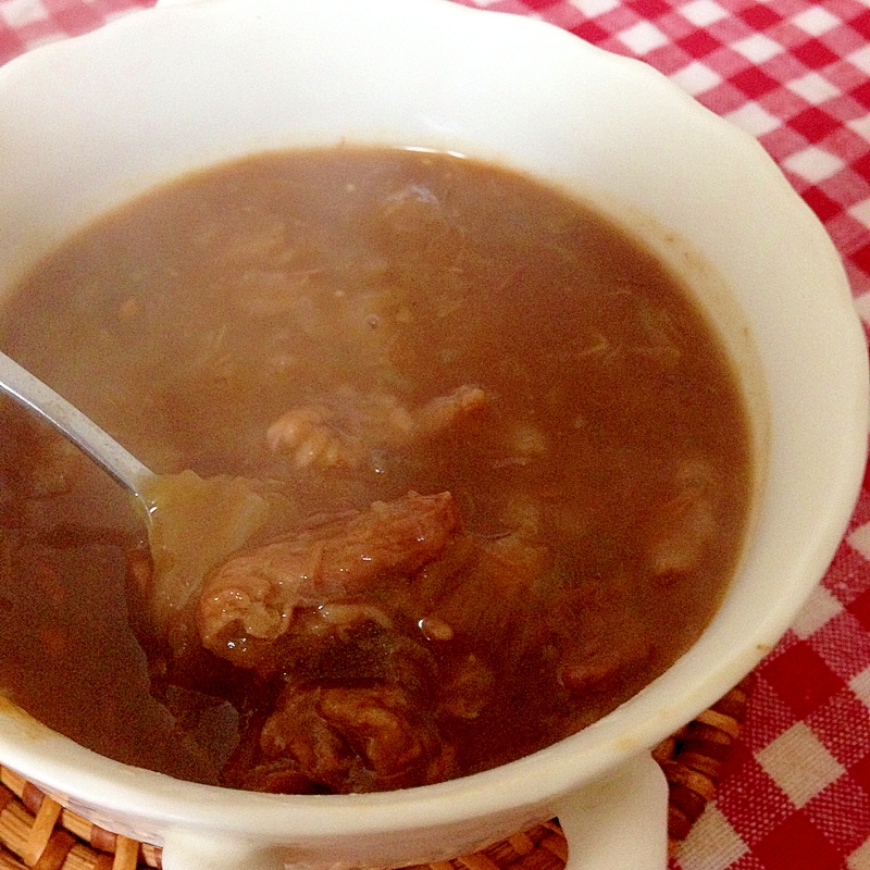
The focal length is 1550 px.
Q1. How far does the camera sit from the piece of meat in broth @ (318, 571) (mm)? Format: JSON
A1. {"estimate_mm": 246}

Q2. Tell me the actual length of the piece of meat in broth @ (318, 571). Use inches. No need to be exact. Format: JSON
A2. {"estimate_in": 2}

